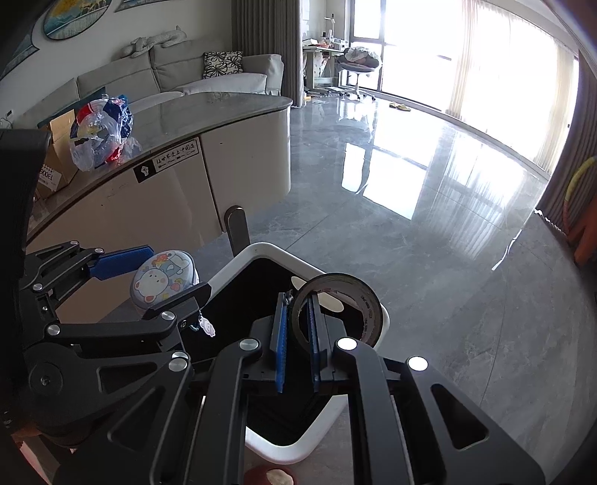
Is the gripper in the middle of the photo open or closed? It is nearly closed, with its jaws holding a roll of tape.
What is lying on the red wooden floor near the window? The floor is not red wood but shiny grey tile, and a small yellowish object is lying on it near the window.
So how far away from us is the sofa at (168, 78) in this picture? 140.3 centimetres
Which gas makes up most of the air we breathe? Nitrogen
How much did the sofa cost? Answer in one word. Unknown
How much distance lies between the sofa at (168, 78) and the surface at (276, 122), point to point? 193.2 centimetres
